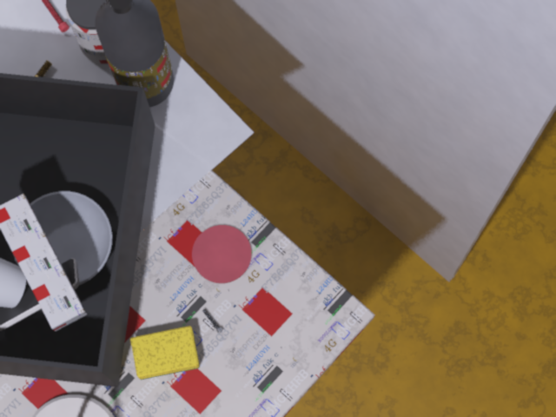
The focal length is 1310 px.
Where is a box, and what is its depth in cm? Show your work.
Pixel: (39, 263)
Endpoints: (7, 201), (70, 322)
Apparent size = √((70 − 7)² + (322 − 201)²) = 136 px
Actual size ≈ 18.9 cm
Depth = focal length × actual size ÷ apparent size = 1310 × 18.9 ÷ 136 = 182.1 cm
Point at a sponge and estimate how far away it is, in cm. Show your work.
Pixel: (164, 353)
Endpoints: (134, 359), (195, 346)
Apparent size = √((195 − 134)² + (359 − 346)²) = 62 px
Actual size ≈ 8.9 cm
Depth = focal length × actual size ÷ apparent size = 1310 × 8.9 ÷ 62 = 188.0 cm
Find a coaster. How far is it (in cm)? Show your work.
Pixel: (221, 254)
Endpoints: (192, 254), (251, 254)
Apparent size = 251 − 192 = 59 px
Actual size ≈ 8.8 cm
Depth = focal length × actual size ÷ apparent size = 1310 × 8.8 ÷ 59 = 195.4 cm
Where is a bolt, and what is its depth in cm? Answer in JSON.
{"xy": [56, 16], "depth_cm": 202.5}
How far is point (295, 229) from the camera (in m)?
2.869
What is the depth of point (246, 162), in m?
2.908
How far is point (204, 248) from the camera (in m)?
1.941
